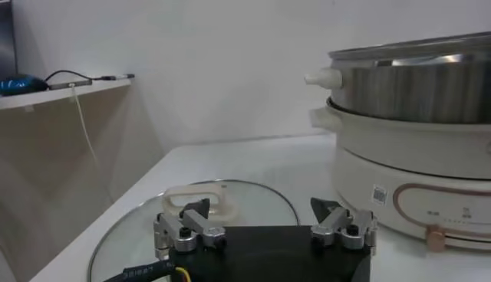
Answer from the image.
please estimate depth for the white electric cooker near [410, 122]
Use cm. 25.0 cm
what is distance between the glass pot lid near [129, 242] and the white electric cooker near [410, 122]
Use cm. 38.3 cm
